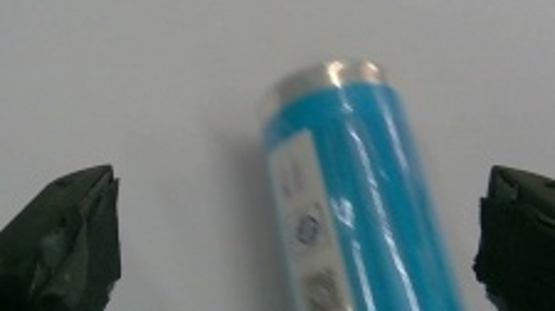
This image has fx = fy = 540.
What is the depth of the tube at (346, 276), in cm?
19.1
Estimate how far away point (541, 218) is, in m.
0.08
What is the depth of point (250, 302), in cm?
22.6
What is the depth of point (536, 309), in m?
0.08
